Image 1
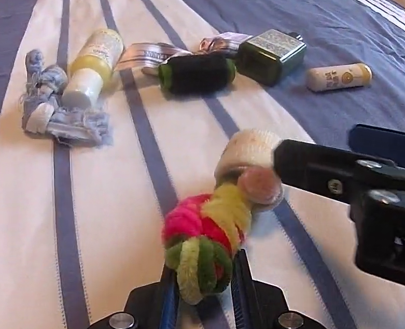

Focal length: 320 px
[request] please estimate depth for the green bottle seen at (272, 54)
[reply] About 24 cm
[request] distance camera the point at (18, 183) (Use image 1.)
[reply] About 16 cm
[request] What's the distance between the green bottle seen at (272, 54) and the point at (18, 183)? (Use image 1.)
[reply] About 20 cm
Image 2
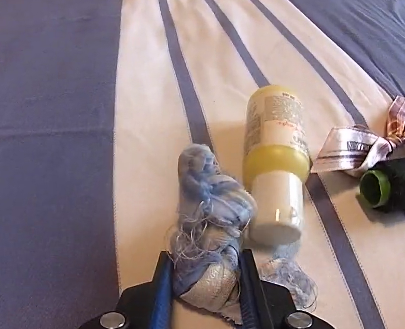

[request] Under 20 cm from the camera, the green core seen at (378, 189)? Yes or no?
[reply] Yes
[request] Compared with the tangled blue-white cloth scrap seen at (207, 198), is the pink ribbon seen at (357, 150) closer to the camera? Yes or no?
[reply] No
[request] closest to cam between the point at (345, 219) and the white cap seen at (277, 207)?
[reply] The white cap seen at (277, 207)
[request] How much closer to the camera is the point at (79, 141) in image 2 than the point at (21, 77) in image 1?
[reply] 6 cm
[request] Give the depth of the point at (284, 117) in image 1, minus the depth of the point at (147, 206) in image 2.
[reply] 7 cm
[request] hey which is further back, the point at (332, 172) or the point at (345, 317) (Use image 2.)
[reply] The point at (332, 172)
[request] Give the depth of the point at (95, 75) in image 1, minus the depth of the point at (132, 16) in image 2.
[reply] -9 cm
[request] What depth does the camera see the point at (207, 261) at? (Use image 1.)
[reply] About 10 cm
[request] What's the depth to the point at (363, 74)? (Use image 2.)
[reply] About 24 cm
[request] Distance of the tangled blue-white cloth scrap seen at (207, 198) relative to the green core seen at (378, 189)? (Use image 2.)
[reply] About 9 cm
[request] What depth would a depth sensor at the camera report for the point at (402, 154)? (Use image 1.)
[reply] About 14 cm
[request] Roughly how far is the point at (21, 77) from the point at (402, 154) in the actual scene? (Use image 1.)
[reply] About 28 cm
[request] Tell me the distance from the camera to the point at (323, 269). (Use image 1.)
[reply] About 13 cm
